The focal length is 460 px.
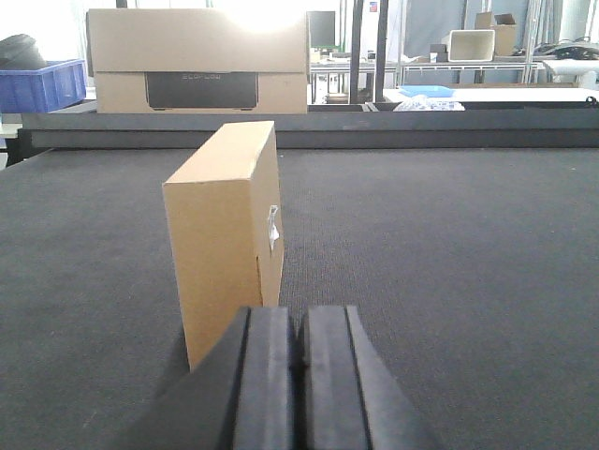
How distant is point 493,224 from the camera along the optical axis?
0.603 m

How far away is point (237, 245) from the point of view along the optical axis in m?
0.288

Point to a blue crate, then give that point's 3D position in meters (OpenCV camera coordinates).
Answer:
(42, 82), at (-0.845, -0.417, 1.589)

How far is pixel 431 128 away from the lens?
1003 millimetres

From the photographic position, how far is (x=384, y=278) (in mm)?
472

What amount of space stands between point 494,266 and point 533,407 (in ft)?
0.682

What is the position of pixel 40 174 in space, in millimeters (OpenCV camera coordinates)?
(-457, -56, 853)

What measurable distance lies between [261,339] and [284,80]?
0.956 meters

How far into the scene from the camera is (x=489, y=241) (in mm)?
555

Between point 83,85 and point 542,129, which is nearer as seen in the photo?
point 542,129

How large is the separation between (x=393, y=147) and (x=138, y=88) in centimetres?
57.3

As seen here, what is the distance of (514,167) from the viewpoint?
86.3cm

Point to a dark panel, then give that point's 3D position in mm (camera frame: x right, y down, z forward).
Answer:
(202, 91), at (-193, -249, 1015)

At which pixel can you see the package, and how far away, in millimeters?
(226, 244), 288 millimeters

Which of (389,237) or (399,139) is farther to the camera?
(399,139)

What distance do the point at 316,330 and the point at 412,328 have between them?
0.317 m

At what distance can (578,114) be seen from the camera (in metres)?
0.982

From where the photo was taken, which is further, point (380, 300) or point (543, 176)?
point (543, 176)

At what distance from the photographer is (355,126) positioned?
1.006 m

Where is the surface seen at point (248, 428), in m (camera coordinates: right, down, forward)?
(-0.007, 0.035, 0.073)
